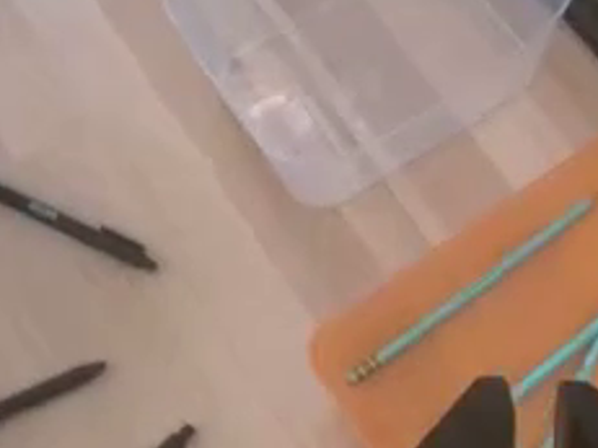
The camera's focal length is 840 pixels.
**Question:** From the camera, how far is the surface at (560, 205), in metres?
**Answer:** 0.481 m

**Question:** In this picture, how far from the camera is the surface at (78, 381), in metres?
**Answer:** 0.484 m

**Question:** Estimate depth: the surface at (594, 224). (in metres)
**Answer:** 0.474 m

